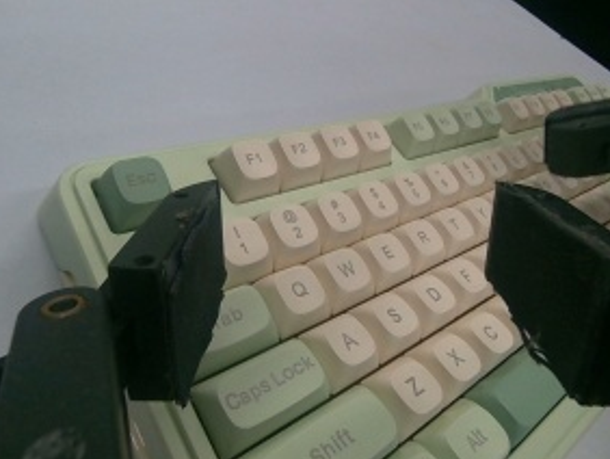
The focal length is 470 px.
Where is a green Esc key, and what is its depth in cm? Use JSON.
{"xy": [133, 189], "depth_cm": 12.7}
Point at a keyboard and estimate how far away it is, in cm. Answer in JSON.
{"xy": [368, 369], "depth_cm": 12.7}
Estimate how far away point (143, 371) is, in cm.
7.0
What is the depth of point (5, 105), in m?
0.184
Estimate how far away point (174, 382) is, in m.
0.071
